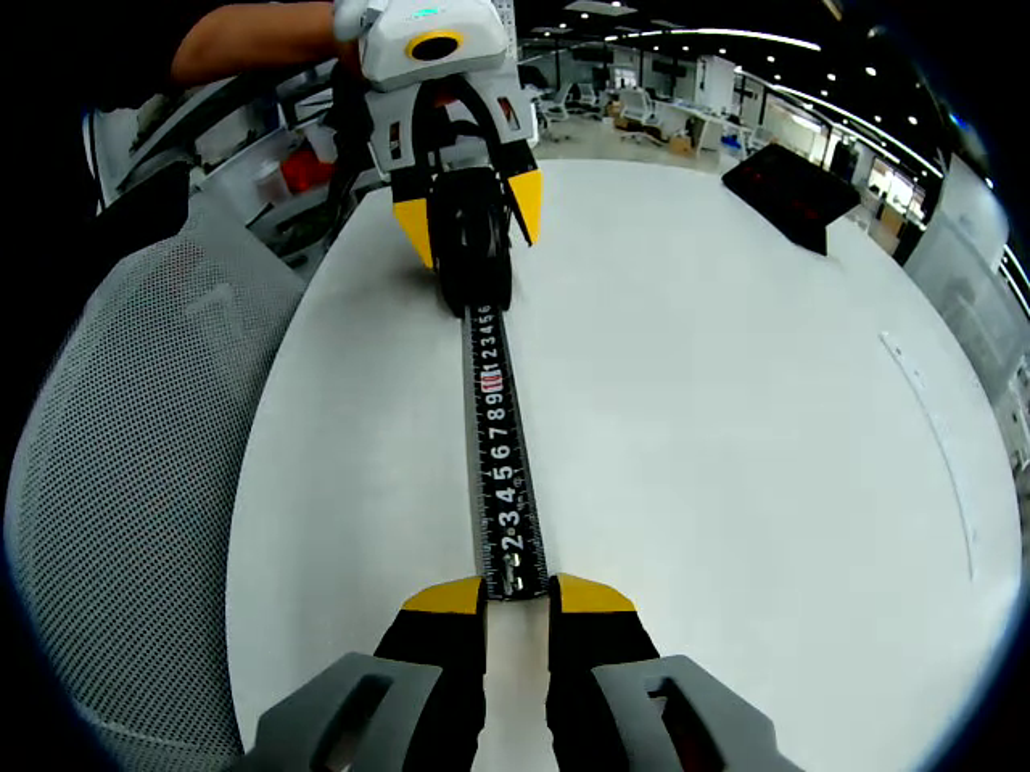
Q1. Judging by the image, how wide do you think the tape measure at (512, 558) is?
A1. 2.4 cm.

Q2. i need the depth for the tape measure at (512, 558)
A2. 12.0 cm.

